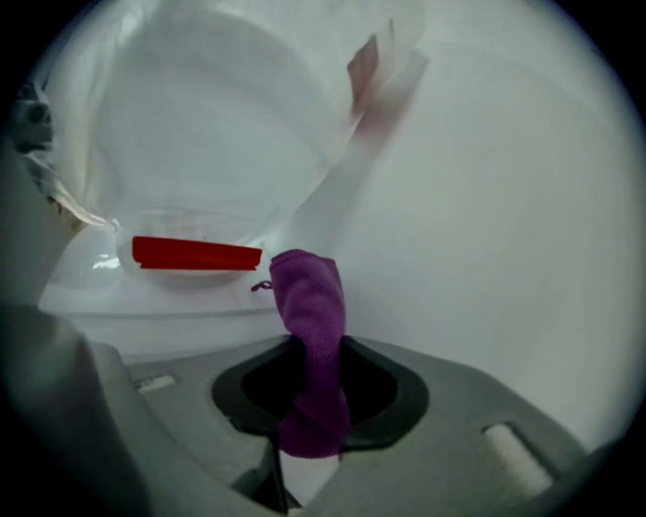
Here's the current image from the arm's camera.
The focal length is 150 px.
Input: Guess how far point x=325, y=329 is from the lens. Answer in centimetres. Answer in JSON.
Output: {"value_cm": 9.7}
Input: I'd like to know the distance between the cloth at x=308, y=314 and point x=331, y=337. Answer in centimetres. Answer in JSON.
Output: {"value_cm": 2.2}
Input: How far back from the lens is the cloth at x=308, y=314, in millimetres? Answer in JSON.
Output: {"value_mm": 101}
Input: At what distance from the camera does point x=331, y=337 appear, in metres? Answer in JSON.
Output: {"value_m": 0.095}
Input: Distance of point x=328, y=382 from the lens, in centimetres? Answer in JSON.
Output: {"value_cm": 8.7}
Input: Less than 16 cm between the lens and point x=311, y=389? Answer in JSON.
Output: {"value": true}
